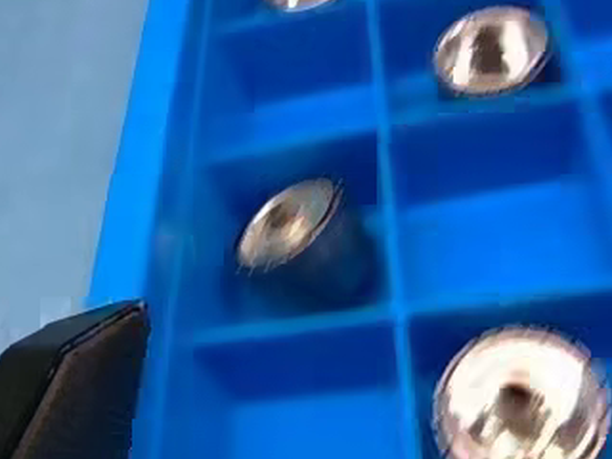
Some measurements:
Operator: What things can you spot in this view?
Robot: A blue divided tray, several shiny round-faced objects, a pale grey surface and a dark gripper part.
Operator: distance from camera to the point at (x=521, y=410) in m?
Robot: The camera is separated from the point at (x=521, y=410) by 0.159m.
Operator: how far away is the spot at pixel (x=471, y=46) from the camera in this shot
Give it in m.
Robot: Measured from the camera, the spot at pixel (x=471, y=46) is 0.214m away.
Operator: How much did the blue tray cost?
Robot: I can't tell its price from the photo.
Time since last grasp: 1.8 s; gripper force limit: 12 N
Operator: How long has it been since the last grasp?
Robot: 1.8 s
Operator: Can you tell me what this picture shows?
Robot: It shows a close-up of a blue compartmented tray holding several shiny, round-faced metallic objects, with part of a dark gripper at the lower left.
